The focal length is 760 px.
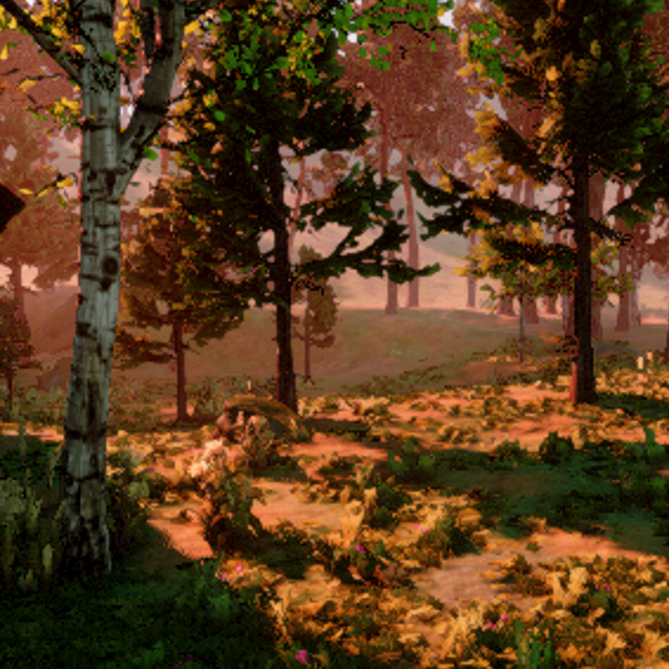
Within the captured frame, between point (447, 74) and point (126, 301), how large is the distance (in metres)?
52.1

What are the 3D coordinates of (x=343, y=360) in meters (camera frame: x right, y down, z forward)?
(0.91, 1.47, 42.96)

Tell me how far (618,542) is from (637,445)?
12.4 ft

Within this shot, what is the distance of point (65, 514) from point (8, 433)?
10.8m

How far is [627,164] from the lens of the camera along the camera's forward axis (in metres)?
14.2

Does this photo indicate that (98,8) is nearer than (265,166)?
Yes

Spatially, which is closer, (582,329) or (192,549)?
(192,549)

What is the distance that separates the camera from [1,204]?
859 cm

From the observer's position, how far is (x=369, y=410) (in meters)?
14.6

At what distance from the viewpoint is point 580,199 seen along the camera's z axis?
578 inches

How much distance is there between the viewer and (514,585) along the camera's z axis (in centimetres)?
645

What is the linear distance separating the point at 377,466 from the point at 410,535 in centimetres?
340

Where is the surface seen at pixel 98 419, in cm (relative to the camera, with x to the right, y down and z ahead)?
(-198, 76, 724)

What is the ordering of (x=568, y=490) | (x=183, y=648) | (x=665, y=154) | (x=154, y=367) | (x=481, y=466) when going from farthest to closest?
(x=154, y=367) > (x=665, y=154) > (x=481, y=466) > (x=568, y=490) > (x=183, y=648)

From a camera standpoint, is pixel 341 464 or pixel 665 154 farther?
pixel 665 154

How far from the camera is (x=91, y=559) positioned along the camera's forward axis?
23.8 ft

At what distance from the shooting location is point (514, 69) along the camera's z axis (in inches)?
637

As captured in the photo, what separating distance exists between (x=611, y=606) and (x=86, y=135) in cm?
597

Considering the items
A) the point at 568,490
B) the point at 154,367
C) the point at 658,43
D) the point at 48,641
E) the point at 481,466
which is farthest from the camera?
the point at 154,367

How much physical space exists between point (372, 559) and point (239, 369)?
120ft

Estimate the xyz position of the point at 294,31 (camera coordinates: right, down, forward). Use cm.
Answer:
(-27, -254, 657)

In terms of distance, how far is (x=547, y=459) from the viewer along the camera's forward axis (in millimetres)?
11326

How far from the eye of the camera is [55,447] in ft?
45.4
